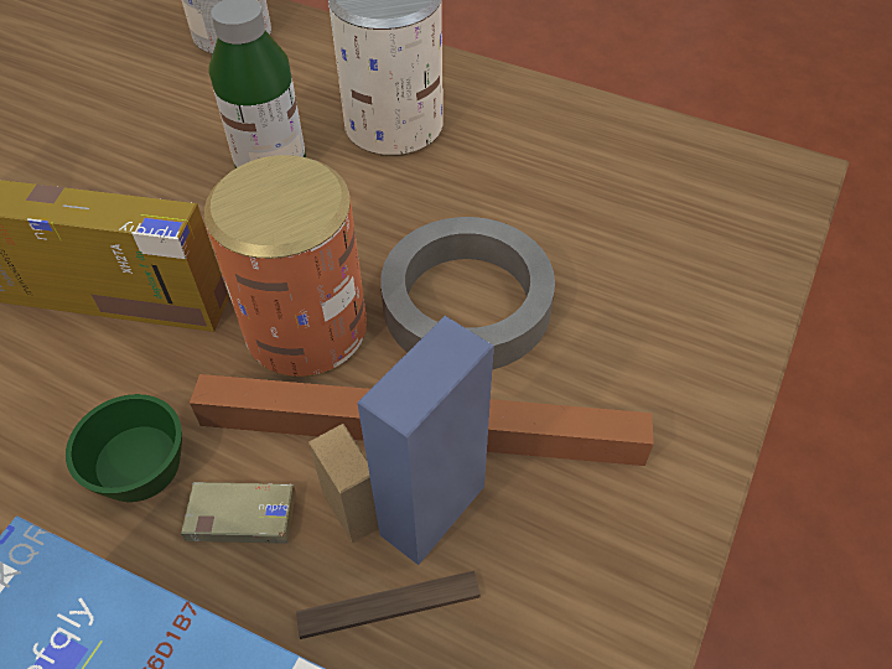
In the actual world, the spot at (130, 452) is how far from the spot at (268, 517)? 9 cm
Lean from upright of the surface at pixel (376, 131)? 0 deg
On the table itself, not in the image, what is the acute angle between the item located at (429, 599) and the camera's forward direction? 77 deg
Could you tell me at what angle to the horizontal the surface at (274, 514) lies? 0 deg
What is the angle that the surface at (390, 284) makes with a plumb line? 90 deg
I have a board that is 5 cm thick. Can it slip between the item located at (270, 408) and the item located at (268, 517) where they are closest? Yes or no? no
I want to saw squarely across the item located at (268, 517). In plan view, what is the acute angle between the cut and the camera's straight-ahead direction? 2 deg
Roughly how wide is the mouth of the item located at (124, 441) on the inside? 5 cm
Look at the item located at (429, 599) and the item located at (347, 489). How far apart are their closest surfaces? 3 cm
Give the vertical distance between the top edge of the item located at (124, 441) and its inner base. 2 cm
